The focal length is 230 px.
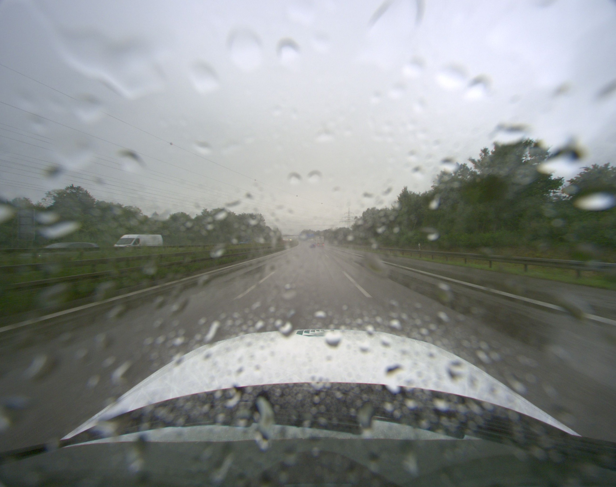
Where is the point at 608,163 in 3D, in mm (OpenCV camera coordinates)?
(39140, -10231, 30445)

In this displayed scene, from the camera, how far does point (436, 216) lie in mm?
32441

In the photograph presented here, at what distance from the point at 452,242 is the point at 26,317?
2762cm

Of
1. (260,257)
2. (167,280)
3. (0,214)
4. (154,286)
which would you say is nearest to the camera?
(154,286)

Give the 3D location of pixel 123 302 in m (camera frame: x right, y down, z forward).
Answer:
(-6.74, 2.13, 8.25)

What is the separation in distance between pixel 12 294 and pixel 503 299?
11723 millimetres

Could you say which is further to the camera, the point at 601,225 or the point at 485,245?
the point at 485,245

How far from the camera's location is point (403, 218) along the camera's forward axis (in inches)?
1672

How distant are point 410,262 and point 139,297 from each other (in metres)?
19.3

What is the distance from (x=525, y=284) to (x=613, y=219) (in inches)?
359

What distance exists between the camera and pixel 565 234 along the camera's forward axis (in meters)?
13.4

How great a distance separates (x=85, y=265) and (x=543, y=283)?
1498 centimetres

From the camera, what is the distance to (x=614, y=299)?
5.60 meters

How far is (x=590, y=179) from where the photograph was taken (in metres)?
31.1

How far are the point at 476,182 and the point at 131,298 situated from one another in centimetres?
2570

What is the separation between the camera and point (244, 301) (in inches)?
243

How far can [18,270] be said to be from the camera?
18.2ft

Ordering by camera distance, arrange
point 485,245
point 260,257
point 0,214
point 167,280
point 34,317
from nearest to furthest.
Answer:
point 34,317 < point 167,280 < point 485,245 < point 260,257 < point 0,214

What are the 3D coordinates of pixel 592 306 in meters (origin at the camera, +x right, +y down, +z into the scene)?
(6.04, 1.38, 4.98)

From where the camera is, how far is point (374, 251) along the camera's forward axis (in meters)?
33.4

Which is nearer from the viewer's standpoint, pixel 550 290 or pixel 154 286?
pixel 550 290

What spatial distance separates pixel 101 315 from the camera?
7.33m

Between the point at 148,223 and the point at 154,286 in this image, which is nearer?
the point at 154,286
